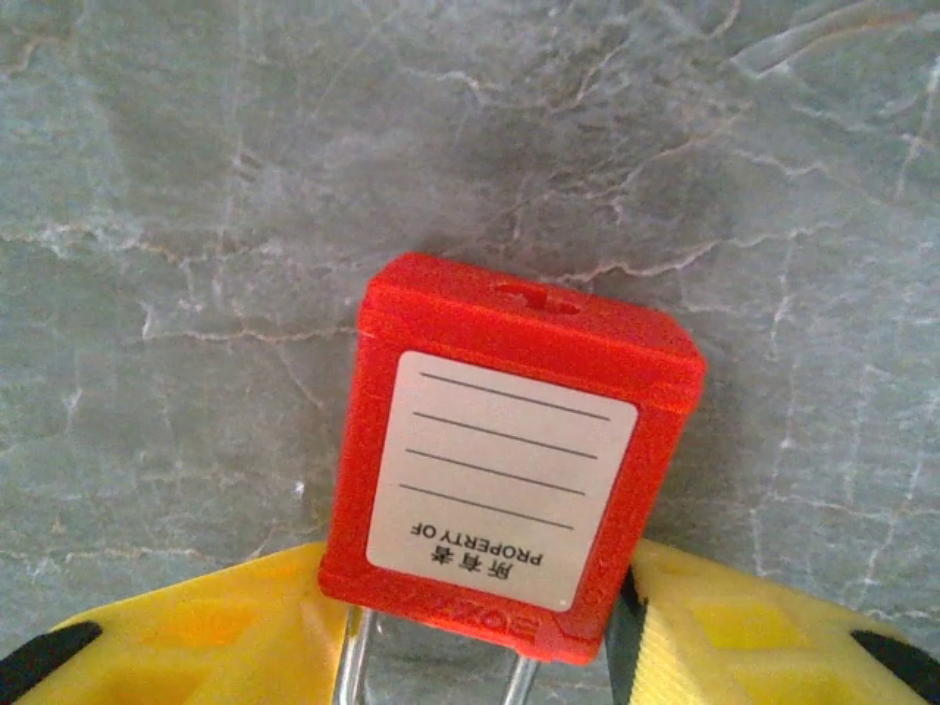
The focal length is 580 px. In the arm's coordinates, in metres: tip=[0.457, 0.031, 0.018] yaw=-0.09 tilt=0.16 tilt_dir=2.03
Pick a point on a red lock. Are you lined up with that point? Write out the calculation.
Red lock: at (507, 454)
Where the gripper would land: (470, 567)
Error right in the picture ≈ 0.006 m
Error up in the picture ≈ 0.030 m
Picture right, in the arm's axes = (cos(yaw), sin(yaw)) = (cos(-0.09), sin(-0.09)) = (0.996, -0.090)
Picture up, in the arm's axes = (-sin(yaw), cos(yaw)) = (0.090, 0.996)
Move = error right * picture right + error up * picture up = 0.006 * (0.996, -0.090) + 0.030 * (0.090, 0.996) = (0.009, 0.029) m
New position = tip + move = (0.457, 0.031) + (0.009, 0.029) = (0.466, 0.060) m
Distance to move = sqrt(0.009^2 + 0.029^2) = 0.030 m
Lined up (within 0.02 m)? 0.030 >= 0.02, so no
